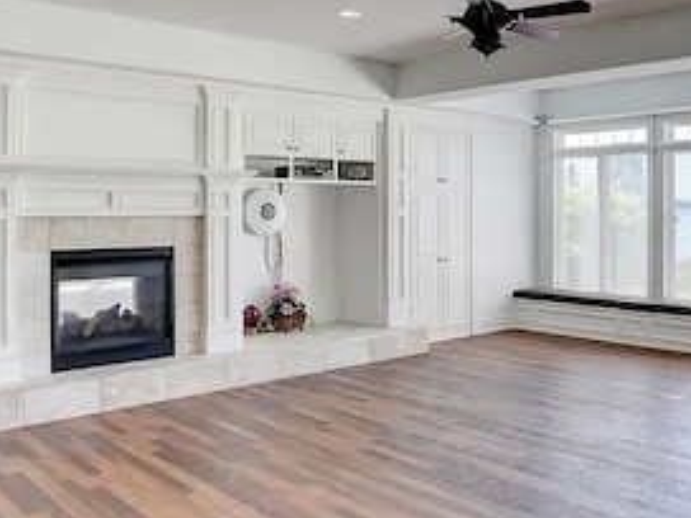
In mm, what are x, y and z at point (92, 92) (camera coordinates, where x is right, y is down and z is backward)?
(-1792, -1230, -6131)

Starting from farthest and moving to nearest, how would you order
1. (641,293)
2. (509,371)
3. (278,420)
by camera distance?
(641,293)
(509,371)
(278,420)

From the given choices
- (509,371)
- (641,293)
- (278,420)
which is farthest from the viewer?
(641,293)

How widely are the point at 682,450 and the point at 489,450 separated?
44.9 inches

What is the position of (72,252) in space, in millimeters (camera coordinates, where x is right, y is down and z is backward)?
(-1939, -67, -6256)

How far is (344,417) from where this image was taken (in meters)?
5.60

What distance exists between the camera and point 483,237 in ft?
28.9

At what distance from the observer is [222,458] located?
15.9 feet

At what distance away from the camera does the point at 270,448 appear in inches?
197

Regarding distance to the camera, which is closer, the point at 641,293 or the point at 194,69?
the point at 194,69

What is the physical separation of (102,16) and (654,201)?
18.2 ft

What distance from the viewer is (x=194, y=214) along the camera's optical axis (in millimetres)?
6684

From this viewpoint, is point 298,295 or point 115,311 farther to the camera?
point 298,295

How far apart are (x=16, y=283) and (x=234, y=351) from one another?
5.66 ft

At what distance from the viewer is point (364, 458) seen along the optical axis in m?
4.68

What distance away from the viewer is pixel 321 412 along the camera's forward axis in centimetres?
577

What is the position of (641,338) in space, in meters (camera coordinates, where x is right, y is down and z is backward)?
(3.06, 0.83, -7.89)

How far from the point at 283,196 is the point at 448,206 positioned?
1.84 meters

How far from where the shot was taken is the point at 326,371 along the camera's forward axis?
7137mm

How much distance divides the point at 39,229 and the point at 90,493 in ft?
7.95

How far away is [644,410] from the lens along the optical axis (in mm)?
5465

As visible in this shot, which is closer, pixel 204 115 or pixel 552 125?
pixel 204 115

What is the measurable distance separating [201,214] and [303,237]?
4.94 feet
